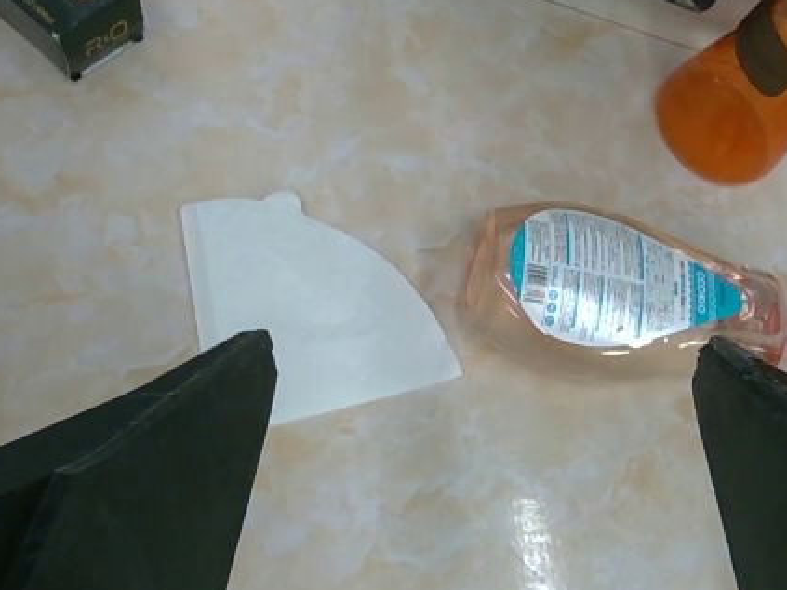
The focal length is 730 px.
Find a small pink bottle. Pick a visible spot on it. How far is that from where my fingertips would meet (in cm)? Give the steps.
Where the fingertips would meet: pixel (479, 355), depth ≈ 14.9 cm
Small pink bottle: pixel (573, 287), depth ≈ 34.4 cm
Forward = object depth - fingertip depth = 34.4 - 14.9 = 19.5 cm
Right of the fingertips ≈ 4.6 cm
Down from the fingertips ≈ -0.7 cm
Straight-line distance = √(forward² + right² + down²) = √(19.5² + 4.6² + (-0.7)²) = 20.0 cm
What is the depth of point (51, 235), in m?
0.33
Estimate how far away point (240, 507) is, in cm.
13.1
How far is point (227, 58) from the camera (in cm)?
39.3
